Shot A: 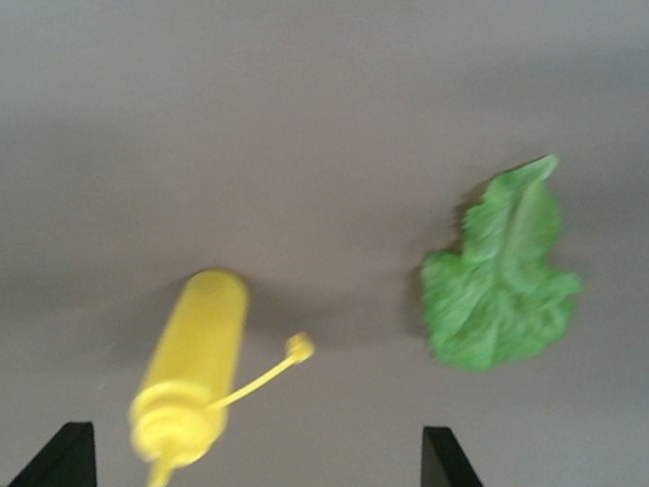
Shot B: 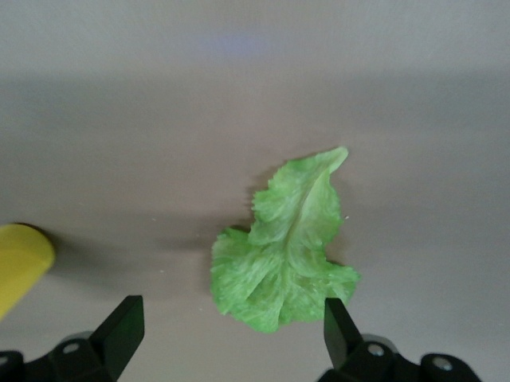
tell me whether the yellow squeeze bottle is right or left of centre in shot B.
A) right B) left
B
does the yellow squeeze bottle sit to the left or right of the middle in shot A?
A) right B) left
B
